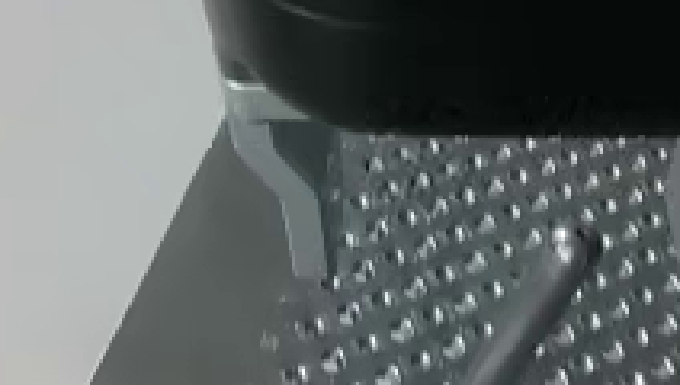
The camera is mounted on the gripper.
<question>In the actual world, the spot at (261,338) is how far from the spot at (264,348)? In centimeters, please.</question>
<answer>0.4 centimeters</answer>
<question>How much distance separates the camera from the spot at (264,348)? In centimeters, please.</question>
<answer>34.2 centimeters</answer>
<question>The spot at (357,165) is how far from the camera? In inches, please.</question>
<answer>15.6 inches</answer>
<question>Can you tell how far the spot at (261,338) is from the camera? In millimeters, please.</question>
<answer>344 millimeters</answer>
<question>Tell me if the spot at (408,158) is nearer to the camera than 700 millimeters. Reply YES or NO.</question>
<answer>YES</answer>
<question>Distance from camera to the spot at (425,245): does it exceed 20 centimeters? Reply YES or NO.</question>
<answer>YES</answer>
